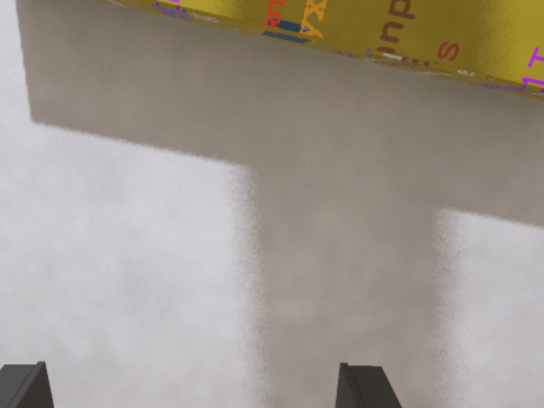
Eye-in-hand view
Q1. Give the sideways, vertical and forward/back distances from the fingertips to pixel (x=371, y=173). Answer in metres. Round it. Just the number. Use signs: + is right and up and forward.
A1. 0.06, 0.04, 0.07

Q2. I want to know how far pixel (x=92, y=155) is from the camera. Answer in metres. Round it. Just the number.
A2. 0.16

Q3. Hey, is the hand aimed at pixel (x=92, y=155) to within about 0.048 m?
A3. No

